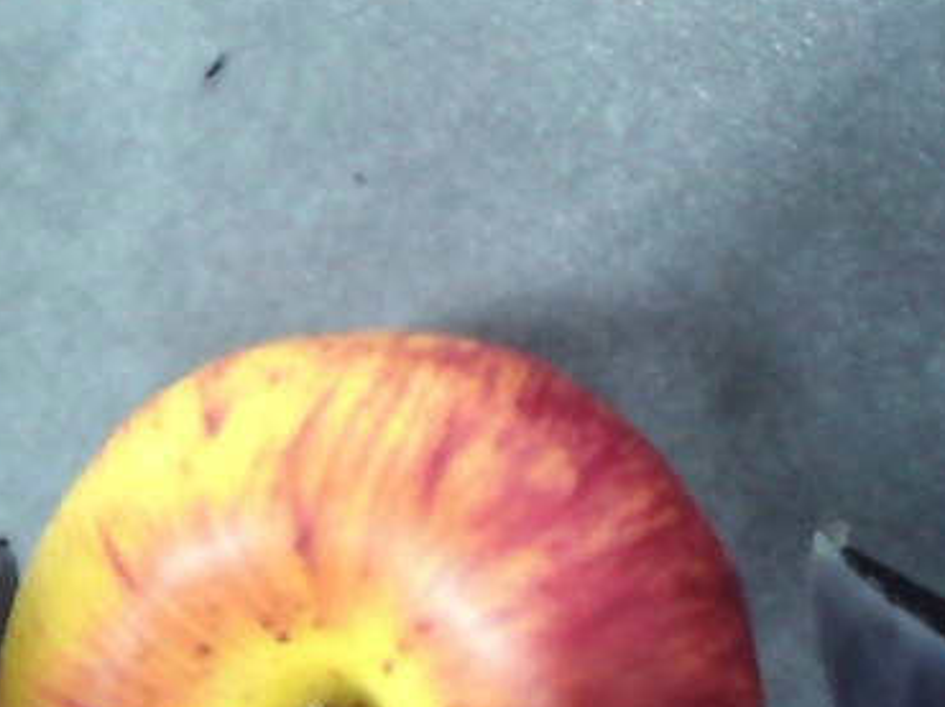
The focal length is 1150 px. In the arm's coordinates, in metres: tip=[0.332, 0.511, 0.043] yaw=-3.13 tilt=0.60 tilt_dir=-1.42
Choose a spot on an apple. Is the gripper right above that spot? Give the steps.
Apple: pixel (376, 608)
Spot straight below the gripper: (428, 570)
Gap right in the image ≈ 0.000 m
Gap up in the image ≈ -0.005 m
Image right, in the arm's axes = (cos(yaw), sin(yaw)) = (cos(-3.13), sin(-3.13)) = (-1.000, -0.012)
Image up, in the arm's axes = (-sin(yaw), cos(yaw)) = (0.012, -1.000)
Move = gap right · image right + gap up · image up = 0.000 · (-1.000, -0.012) + (-0.005) · (0.012, -1.000) = (0.000, 0.005) m
Goal = tip + move = (0.332, 0.511) + (0.000, 0.005) = (0.332, 0.516) m
Length of the move = √(0.000² + 0.005²) = 0.005 m
Lined up (within 0.02 m)? 0.005 < 0.02, so yes
